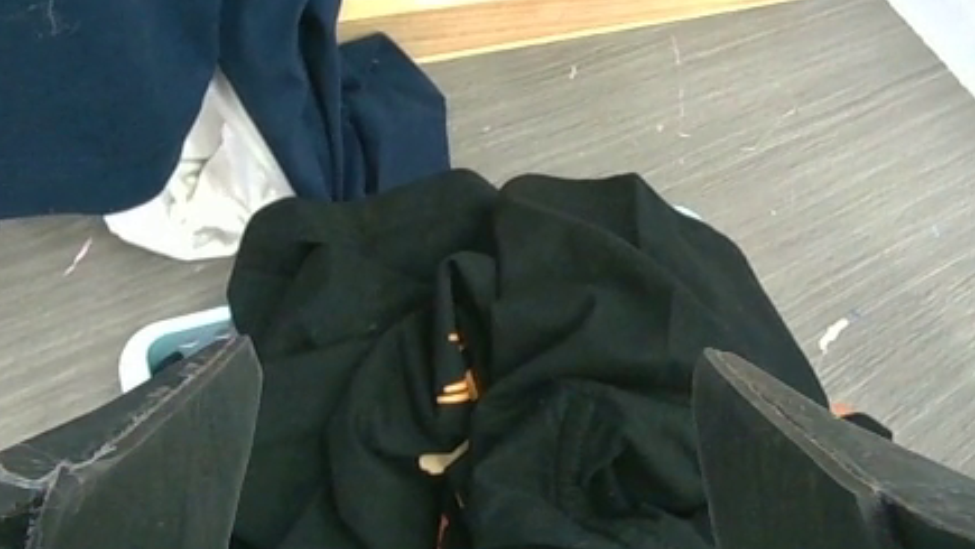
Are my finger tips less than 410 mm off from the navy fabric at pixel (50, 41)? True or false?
True
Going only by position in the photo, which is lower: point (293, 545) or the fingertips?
Point (293, 545)
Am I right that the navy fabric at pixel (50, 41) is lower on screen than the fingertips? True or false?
False
